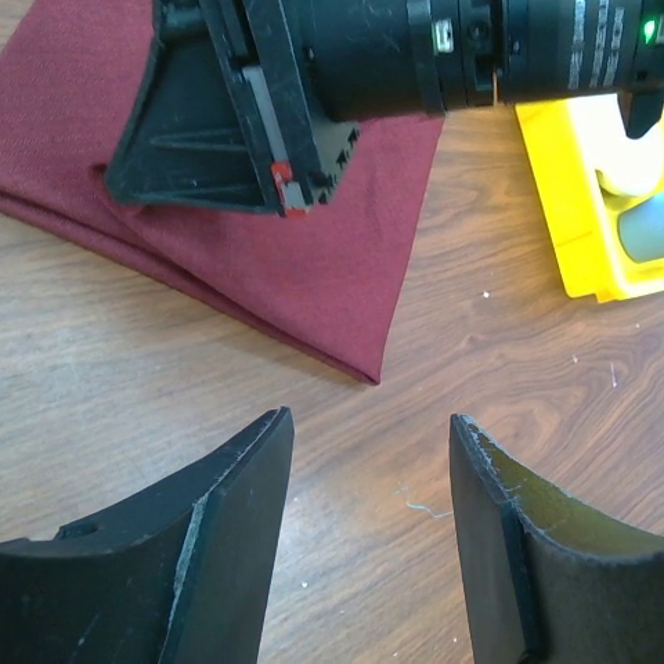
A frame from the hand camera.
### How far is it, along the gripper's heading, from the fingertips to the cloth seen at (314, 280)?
Still 0.167 m.

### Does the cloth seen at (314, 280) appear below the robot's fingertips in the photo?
No.

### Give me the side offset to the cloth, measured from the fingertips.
About 0.043 m to the left.

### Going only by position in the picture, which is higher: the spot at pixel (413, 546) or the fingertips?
The fingertips are higher in the picture.

